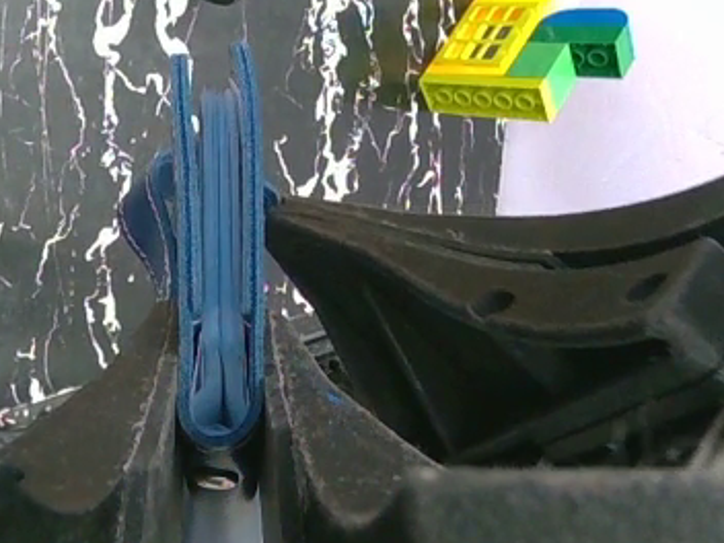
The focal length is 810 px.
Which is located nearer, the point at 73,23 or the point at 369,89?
the point at 73,23

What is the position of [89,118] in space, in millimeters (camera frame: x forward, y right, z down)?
(378, -133, -75)

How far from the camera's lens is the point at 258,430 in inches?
4.42

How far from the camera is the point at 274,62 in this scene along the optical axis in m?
0.48

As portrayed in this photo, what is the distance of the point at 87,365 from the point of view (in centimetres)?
41.0

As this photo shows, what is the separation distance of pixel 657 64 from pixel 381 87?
248mm

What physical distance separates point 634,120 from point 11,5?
0.53 m

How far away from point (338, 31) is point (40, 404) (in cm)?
29.8

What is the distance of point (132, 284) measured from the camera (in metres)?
0.42

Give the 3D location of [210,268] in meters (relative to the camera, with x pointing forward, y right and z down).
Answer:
(0.118, -0.022, 0.000)

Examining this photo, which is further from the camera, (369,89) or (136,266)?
(369,89)

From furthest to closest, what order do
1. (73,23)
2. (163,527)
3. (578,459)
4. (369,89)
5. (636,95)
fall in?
(636,95) > (369,89) > (73,23) > (578,459) > (163,527)

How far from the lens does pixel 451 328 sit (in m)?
0.18

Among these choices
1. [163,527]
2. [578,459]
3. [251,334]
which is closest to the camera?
[163,527]

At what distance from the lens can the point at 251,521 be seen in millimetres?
124

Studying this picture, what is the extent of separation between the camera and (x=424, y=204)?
2.164 feet

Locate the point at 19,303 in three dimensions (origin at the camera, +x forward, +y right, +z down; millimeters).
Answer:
(368, -163, 16)

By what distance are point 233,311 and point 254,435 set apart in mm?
17

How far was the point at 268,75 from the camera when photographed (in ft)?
1.57

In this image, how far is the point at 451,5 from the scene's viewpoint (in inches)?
24.79

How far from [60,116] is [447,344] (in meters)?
0.26

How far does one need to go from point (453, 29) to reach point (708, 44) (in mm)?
197

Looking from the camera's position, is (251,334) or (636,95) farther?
(636,95)
